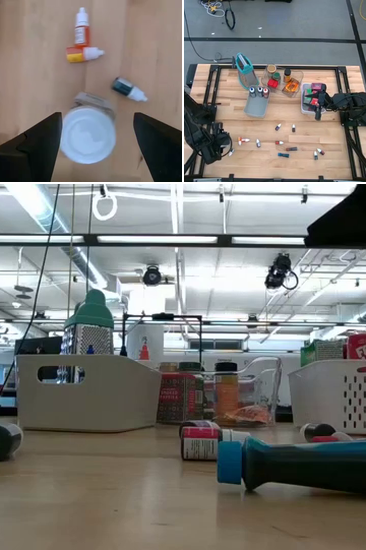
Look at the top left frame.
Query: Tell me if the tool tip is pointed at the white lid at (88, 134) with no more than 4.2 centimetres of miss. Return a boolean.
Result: true
